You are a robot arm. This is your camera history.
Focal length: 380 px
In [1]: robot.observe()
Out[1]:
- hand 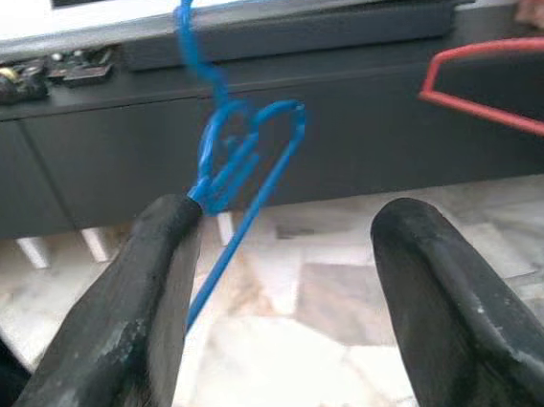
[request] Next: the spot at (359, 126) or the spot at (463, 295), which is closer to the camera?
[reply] the spot at (463, 295)
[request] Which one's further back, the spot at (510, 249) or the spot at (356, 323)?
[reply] the spot at (510, 249)
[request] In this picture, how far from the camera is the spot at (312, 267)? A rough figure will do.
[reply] 109cm
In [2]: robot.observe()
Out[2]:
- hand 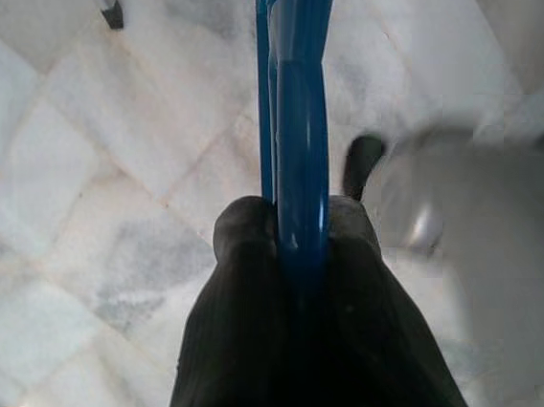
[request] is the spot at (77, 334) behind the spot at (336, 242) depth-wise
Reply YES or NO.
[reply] YES
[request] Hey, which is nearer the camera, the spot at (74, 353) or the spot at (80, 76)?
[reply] the spot at (80, 76)
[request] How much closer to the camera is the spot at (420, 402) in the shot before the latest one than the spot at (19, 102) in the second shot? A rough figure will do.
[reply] 54cm
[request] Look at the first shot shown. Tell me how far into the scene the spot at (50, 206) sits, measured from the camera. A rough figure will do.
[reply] 92cm
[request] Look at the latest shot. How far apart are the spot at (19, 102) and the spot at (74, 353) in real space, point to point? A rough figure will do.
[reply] 46cm
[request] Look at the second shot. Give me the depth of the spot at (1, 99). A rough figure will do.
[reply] 62cm
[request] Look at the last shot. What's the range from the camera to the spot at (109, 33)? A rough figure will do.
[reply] 58cm
